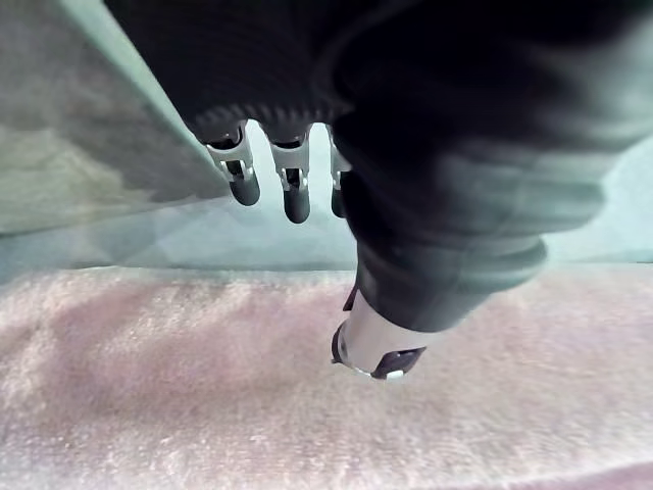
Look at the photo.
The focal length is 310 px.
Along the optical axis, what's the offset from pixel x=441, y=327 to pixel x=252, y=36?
-0.023 m
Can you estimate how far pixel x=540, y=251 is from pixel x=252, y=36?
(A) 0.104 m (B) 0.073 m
B
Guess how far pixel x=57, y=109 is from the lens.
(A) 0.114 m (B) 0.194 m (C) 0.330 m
A
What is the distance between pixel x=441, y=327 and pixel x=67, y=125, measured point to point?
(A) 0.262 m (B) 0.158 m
B
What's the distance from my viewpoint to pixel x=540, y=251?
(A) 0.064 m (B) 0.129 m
A
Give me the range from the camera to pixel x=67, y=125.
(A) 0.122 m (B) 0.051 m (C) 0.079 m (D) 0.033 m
A
